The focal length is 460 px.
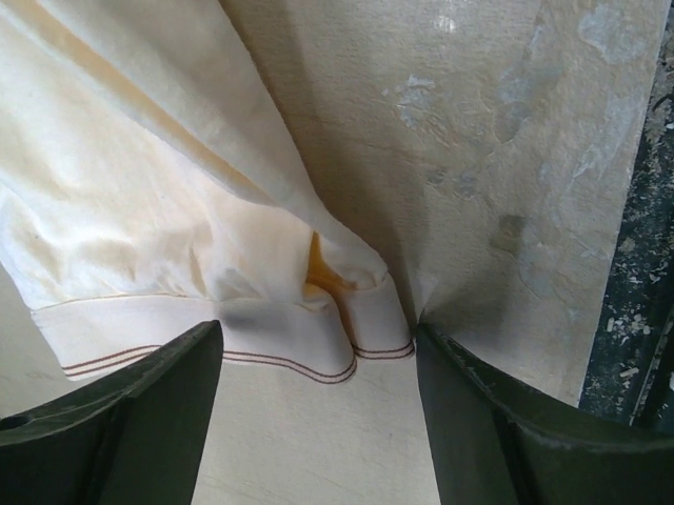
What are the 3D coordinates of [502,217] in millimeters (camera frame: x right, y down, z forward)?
(46, -10, 125)

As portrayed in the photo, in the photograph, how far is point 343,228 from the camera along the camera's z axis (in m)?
0.134

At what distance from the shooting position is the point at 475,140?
0.384ft

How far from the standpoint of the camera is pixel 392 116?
12.1cm

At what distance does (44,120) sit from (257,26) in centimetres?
7.8

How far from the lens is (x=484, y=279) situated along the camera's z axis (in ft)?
0.444

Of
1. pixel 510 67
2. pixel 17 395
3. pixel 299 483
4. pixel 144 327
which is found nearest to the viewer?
pixel 510 67

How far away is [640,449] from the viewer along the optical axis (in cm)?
4.2

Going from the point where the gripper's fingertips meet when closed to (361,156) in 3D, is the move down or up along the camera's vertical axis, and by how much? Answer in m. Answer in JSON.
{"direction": "up", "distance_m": 0.052}

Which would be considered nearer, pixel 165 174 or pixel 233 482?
pixel 165 174

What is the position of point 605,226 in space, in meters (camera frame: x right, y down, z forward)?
(0.070, -0.007, 0.117)

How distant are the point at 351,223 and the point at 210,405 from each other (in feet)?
0.222

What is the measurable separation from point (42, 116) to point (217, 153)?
0.068m

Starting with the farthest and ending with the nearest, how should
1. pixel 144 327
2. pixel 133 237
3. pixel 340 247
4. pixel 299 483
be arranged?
pixel 299 483 → pixel 144 327 → pixel 133 237 → pixel 340 247

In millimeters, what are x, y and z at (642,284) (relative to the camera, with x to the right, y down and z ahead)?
(83, 9, 121)

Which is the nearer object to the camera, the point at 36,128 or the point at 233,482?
the point at 36,128

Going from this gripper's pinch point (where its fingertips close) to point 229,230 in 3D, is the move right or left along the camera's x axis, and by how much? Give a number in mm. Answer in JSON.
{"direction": "left", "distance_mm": 29}

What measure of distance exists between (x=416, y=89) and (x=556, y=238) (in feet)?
0.180

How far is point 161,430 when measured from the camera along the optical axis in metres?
0.096

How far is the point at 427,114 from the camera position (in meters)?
0.118

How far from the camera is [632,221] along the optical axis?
0.115m

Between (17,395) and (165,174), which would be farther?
(17,395)

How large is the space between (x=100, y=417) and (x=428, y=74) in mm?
102

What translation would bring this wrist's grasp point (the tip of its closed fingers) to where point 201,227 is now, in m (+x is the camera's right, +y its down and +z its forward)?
(-0.039, -0.033, 0.004)

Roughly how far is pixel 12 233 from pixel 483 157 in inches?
6.62

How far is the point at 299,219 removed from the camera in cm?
13.8

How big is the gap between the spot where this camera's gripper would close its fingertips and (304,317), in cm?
0.6
